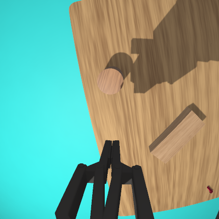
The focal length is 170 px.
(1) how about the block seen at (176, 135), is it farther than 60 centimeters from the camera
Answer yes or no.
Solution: no
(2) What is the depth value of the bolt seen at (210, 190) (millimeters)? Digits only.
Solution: 319
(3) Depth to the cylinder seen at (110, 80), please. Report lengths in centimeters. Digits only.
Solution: 21.8
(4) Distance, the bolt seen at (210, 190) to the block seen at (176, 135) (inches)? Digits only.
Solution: 8.1
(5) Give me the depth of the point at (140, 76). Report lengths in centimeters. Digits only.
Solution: 26.1
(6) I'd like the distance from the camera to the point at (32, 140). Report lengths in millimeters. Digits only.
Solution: 317
